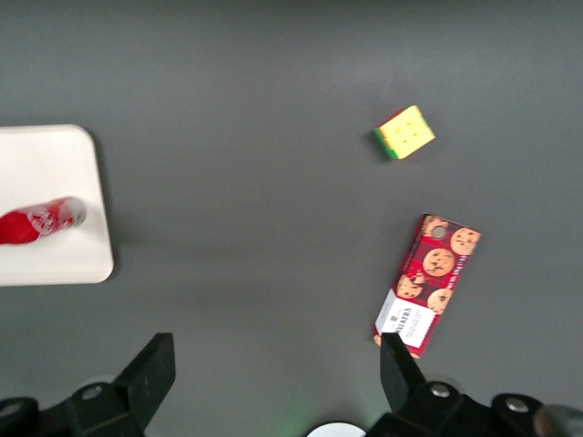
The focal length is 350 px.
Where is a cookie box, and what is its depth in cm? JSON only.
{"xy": [422, 290], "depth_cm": 57.5}
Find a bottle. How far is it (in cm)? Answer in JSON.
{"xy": [25, 225], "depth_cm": 47.6}
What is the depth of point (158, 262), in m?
0.614
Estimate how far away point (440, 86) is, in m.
0.542
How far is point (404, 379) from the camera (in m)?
0.103
